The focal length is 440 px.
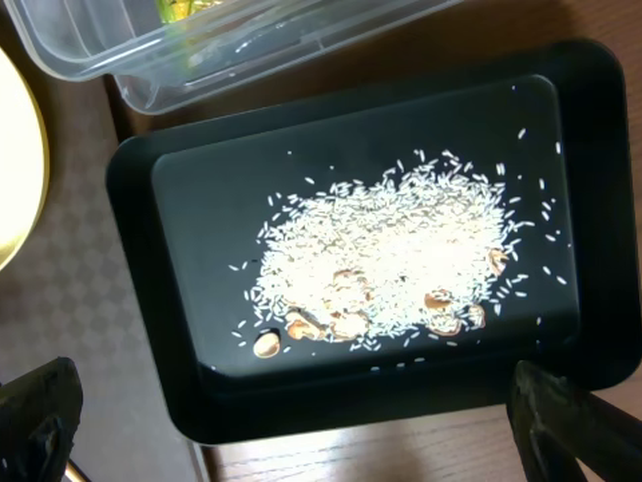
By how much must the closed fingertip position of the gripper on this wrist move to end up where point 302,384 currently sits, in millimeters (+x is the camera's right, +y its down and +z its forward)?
(-5, 62, 196)

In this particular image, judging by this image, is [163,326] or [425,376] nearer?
[163,326]

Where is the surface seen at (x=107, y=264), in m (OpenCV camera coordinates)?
(-0.140, 0.015, 0.275)

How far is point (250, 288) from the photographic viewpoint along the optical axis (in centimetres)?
27.7

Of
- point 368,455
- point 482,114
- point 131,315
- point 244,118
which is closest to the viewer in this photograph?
point 244,118

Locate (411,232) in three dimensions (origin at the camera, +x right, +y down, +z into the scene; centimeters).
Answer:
(5.4, -0.5, 26.9)

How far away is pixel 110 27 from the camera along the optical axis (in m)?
0.243

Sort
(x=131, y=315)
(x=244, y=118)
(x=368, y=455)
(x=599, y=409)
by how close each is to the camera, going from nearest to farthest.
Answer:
1. (x=599, y=409)
2. (x=244, y=118)
3. (x=131, y=315)
4. (x=368, y=455)

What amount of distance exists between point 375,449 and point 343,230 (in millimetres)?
155

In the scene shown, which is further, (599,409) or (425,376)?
(425,376)

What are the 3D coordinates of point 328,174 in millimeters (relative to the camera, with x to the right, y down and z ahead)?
(4, -40, 264)

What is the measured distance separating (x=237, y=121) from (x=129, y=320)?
0.151 m

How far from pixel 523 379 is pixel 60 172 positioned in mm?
279

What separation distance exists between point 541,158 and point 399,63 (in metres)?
0.100

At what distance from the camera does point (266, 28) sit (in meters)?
0.240

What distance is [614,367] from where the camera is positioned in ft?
0.847

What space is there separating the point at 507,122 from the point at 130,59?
20.6cm

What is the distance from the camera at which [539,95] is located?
0.257 m

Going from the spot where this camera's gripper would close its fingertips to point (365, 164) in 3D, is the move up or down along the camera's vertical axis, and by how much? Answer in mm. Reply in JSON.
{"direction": "up", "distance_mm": 81}

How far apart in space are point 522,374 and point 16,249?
11.31 inches

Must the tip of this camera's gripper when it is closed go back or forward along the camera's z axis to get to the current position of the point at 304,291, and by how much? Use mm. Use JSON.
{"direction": "forward", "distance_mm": 182}

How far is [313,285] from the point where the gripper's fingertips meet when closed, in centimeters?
18.1

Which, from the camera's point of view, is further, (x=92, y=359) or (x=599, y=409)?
(x=92, y=359)

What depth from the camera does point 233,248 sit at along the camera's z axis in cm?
27.3

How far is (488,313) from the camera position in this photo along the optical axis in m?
0.280

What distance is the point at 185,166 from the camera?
0.263 meters

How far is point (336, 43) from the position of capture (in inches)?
9.84
